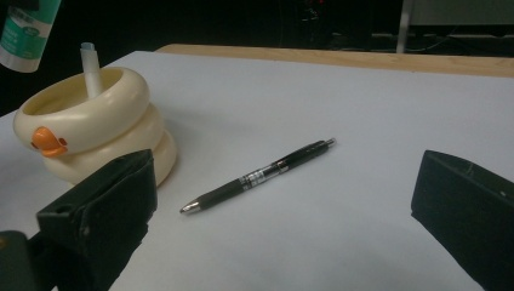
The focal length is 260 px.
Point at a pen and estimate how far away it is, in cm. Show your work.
Position in the image: (317, 148)
Edge pixels: (182, 213), (335, 140)
Apparent size = √((335 - 182)² + (213 - 140)²) = 170 px
Real size ≈ 14.9 cm
Distance = focal length · real size / apparent size = 260 · 14.9 / 170 = 22.8 cm
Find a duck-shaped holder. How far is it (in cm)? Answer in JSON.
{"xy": [83, 130], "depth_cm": 18.4}
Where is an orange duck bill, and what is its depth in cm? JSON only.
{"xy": [52, 148], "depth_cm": 18.1}
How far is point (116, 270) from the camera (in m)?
0.06
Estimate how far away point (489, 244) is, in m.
0.06
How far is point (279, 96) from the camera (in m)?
0.34
